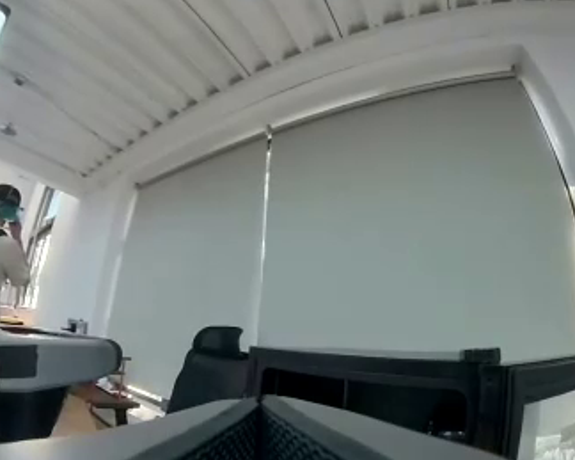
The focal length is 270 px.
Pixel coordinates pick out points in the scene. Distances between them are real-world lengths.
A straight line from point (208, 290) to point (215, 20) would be 186 cm long.
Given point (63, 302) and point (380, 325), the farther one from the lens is point (63, 302).
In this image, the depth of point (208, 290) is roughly 182 cm.
